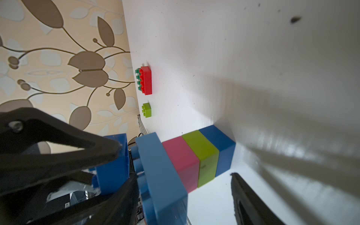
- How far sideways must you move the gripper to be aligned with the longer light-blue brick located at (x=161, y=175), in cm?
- left: 1.2 cm
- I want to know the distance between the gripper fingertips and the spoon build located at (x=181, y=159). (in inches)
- 0.8 in
